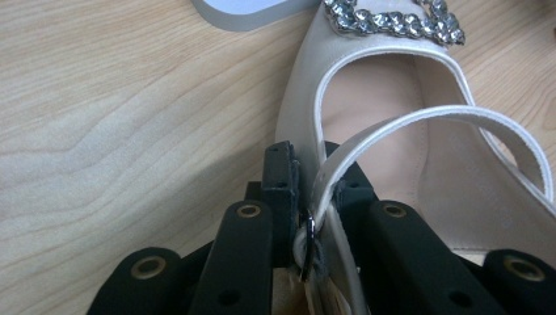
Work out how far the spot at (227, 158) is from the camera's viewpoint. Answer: Depth: 13.1 cm.
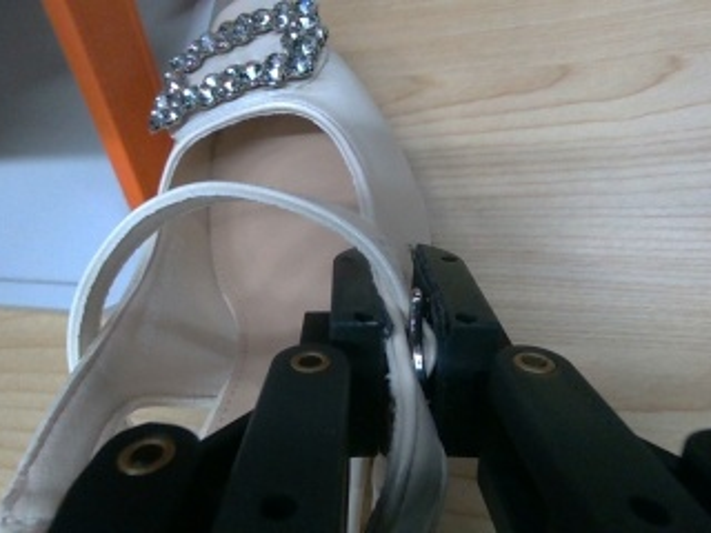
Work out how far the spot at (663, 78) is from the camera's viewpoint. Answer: Depth: 15.8 cm.
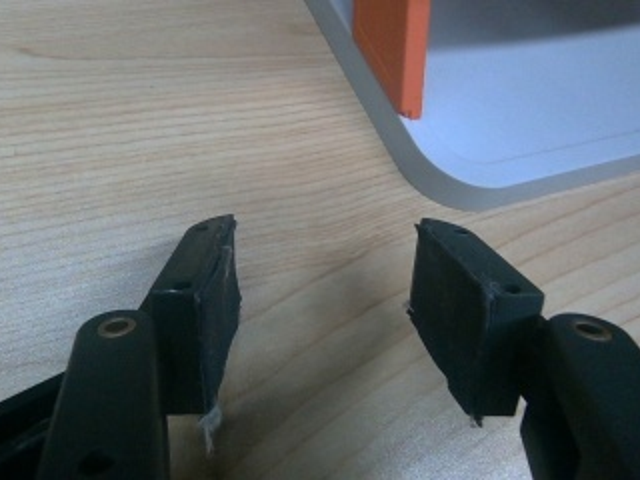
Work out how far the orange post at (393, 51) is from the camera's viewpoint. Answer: Depth: 13.0 cm.
